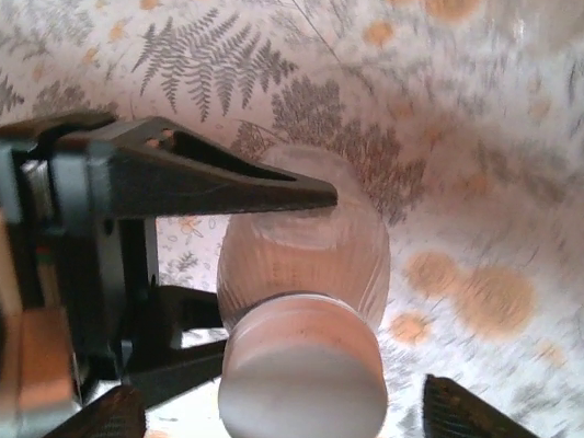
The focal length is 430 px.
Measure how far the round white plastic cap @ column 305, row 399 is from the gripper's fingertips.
I estimate 0.6 centimeters.
